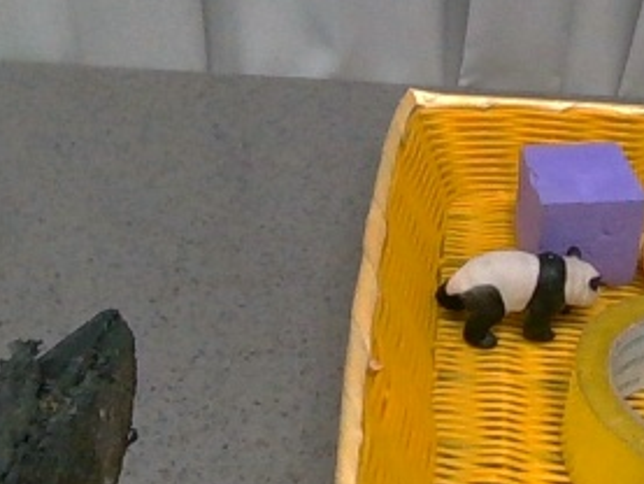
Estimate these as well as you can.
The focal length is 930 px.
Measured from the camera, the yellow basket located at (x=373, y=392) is 389 millimeters away.
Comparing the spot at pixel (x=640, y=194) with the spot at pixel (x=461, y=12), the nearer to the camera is the spot at pixel (x=640, y=194).
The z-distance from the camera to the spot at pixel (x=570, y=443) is 412 millimeters.
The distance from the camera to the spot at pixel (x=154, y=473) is 436 millimeters.
